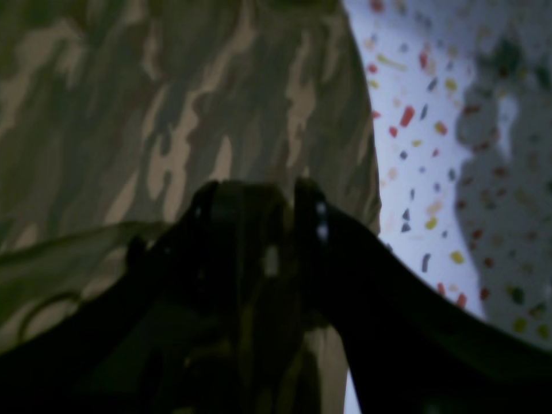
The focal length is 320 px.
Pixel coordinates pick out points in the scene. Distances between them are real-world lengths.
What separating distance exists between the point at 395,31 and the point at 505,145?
13.7 cm

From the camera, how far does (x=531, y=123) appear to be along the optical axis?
0.295m

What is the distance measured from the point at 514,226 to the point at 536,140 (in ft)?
0.299

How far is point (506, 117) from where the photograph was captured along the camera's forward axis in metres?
0.289

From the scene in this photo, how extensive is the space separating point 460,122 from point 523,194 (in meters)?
0.081

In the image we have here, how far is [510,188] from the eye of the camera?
0.272m

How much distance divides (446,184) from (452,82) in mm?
96

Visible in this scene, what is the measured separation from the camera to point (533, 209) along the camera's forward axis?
274 mm

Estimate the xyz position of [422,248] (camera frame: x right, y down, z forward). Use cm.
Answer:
(10.8, 3.1, 23.8)

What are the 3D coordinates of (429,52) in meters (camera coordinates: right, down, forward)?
(0.133, -0.136, 0.280)

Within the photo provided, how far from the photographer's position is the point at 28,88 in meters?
0.159

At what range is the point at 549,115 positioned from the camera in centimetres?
30.4

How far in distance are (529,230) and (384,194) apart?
13.6cm

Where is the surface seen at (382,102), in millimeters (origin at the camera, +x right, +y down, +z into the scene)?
(84, -83, 253)

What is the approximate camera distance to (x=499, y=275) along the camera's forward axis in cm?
25.2

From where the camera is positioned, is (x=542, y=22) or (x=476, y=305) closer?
(x=476, y=305)

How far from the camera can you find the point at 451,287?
23.8 centimetres

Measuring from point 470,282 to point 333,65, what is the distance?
19.3cm

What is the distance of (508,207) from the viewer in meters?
0.267
